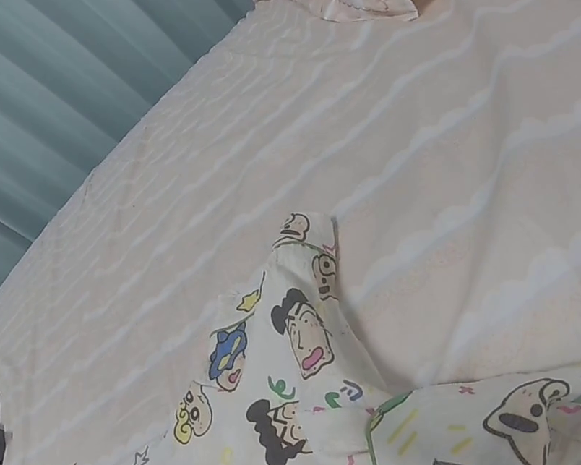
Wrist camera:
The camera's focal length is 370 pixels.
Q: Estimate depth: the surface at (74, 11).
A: 104.5 cm
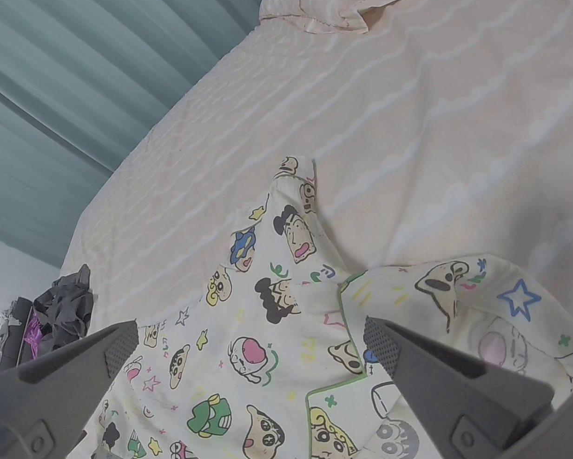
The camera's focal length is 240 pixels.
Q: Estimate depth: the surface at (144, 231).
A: 47.2 cm
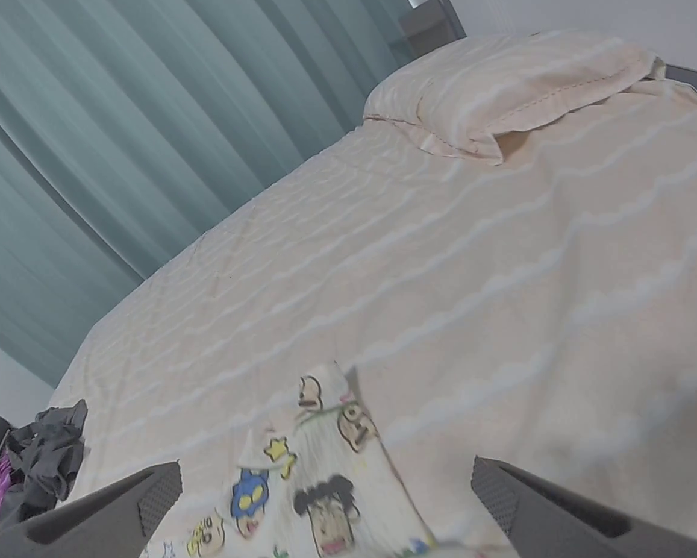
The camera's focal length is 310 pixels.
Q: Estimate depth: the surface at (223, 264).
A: 67.5 cm
